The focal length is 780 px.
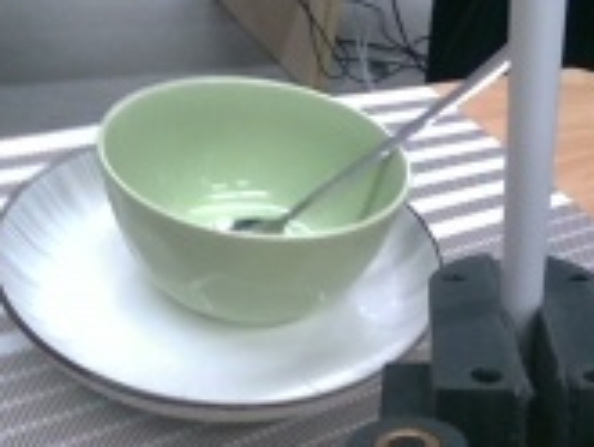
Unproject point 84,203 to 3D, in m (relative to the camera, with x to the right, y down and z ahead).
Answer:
(-0.091, -0.008, 0.366)

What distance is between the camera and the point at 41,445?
283 mm

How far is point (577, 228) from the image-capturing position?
43.1 cm

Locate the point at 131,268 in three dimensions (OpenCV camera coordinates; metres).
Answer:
(-0.069, 0.020, 0.351)

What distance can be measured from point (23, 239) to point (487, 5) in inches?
50.56

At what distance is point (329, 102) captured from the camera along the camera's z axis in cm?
36.1

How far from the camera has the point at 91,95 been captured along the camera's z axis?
5.418 feet

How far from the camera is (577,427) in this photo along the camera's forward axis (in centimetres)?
7.3

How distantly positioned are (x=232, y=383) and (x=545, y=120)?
23.5cm

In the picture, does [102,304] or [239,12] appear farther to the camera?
[239,12]

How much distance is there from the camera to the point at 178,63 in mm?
1814

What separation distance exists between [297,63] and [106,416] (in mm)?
1582

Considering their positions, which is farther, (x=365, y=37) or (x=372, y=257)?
(x=365, y=37)

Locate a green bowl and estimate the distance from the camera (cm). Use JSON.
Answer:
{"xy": [253, 200], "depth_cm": 37.0}

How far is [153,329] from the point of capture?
1.063 feet

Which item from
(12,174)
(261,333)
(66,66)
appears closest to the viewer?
(261,333)

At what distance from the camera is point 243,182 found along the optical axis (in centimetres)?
37.0

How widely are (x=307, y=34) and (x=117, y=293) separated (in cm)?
145.9
